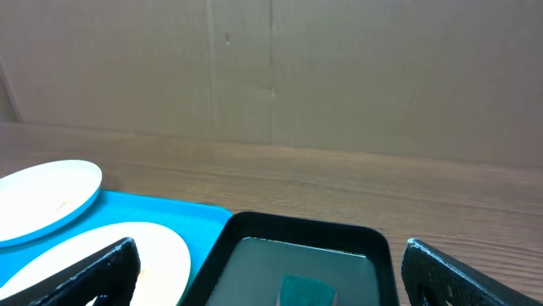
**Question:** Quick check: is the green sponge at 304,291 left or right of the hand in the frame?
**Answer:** right

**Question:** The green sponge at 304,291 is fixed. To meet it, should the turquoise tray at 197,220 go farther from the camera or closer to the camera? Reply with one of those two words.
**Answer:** closer

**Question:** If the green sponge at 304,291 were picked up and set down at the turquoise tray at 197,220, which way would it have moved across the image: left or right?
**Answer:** left

